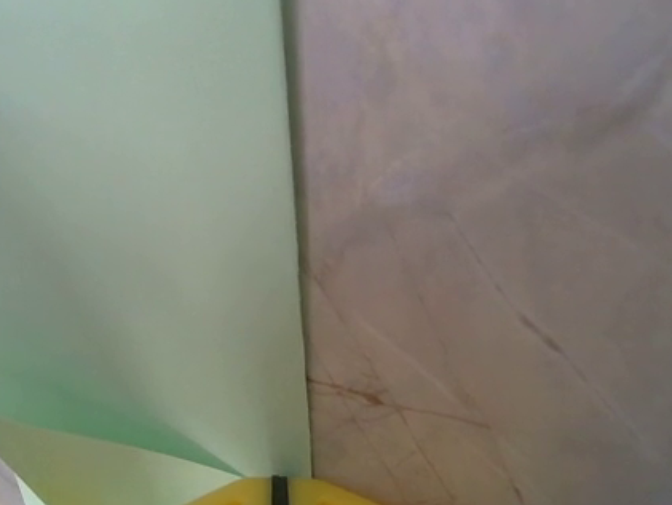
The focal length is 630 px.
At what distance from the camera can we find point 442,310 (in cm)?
6.8

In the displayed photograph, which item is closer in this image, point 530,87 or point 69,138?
point 530,87

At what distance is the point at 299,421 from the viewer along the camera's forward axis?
0.085 meters

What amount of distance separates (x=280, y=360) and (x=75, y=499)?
0.278 feet

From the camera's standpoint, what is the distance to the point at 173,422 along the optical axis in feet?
0.333

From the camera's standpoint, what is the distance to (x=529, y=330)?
0.207ft

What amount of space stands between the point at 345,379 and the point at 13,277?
0.071m

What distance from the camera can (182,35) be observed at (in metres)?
0.071

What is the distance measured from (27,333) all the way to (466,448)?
8.8 centimetres

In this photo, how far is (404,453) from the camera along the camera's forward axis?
7.8cm

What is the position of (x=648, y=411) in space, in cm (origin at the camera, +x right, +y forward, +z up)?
(2.9, 6.0, -1.5)

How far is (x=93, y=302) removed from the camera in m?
0.100

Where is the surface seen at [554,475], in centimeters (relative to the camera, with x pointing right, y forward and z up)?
(2.3, 6.8, -2.4)

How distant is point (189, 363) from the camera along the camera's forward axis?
0.093 meters

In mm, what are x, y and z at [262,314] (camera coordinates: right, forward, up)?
(-10, 81, -8)

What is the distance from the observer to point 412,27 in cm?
5.8

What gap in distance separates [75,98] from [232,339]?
0.040 meters

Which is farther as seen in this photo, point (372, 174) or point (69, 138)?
point (69, 138)

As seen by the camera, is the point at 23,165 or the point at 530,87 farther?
the point at 23,165
